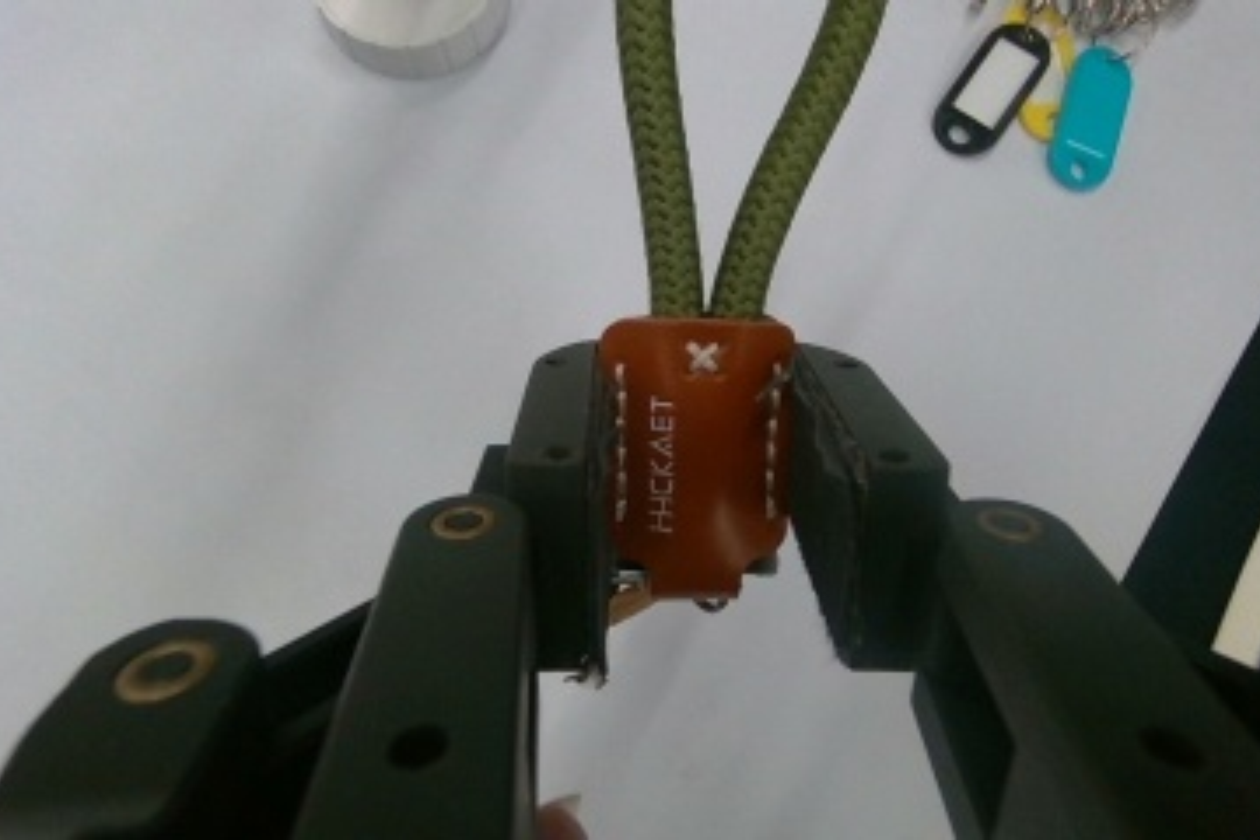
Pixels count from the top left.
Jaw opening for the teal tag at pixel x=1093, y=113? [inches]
about 0.8 inches
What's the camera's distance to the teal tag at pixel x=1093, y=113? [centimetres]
about 23.9 centimetres
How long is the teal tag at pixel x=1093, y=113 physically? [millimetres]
about 48 millimetres
